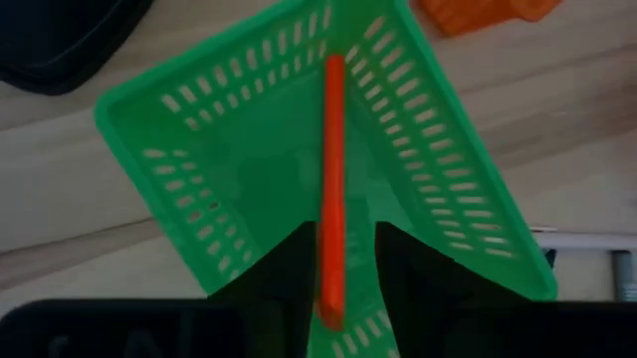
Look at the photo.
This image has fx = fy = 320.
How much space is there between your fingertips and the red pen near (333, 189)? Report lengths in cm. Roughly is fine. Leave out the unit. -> 3
